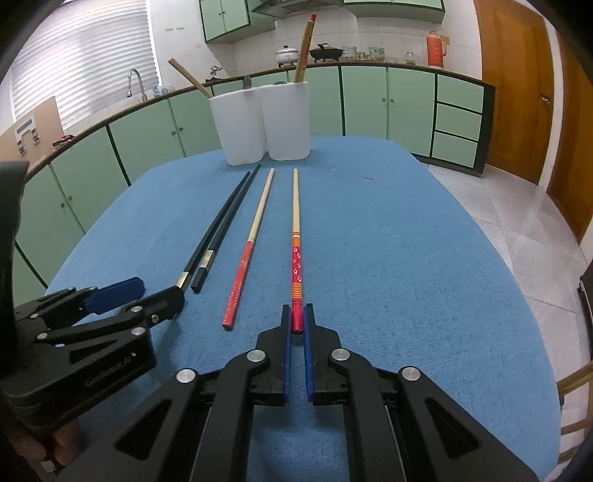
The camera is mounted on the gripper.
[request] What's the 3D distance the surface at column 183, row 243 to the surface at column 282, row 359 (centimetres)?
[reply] around 17.7 cm
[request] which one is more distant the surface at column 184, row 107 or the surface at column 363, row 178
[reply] the surface at column 184, row 107
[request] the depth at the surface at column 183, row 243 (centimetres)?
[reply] around 21.0 cm
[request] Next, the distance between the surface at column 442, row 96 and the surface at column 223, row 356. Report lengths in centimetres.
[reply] around 185.4 cm
